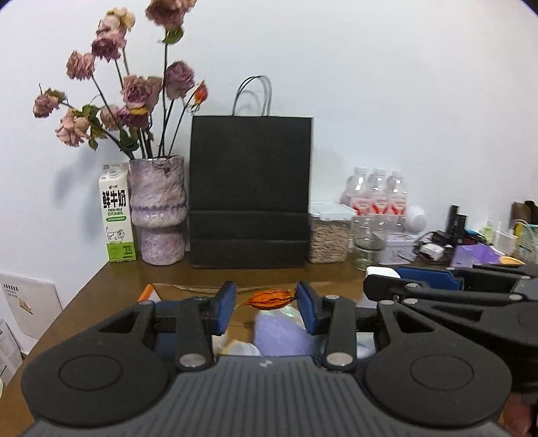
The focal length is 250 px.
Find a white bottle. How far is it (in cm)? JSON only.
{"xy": [357, 193], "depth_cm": 62.6}
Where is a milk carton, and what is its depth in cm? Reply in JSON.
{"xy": [113, 182], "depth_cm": 49.8}
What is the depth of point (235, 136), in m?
0.50
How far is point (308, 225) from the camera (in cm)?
56.1
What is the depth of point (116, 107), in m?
0.45
